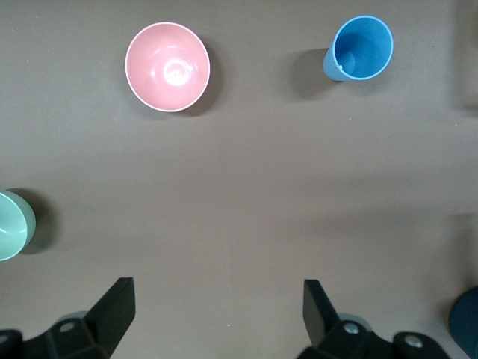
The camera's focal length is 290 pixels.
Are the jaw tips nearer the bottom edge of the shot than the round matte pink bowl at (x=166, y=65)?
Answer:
Yes.
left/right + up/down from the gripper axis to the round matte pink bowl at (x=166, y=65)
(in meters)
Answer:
Shift 0.113 meters left and 0.217 meters up.
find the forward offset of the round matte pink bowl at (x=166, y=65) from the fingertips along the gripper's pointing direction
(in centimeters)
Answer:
It's 35.8 centimeters.
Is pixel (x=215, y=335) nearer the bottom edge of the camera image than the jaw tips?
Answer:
Yes.
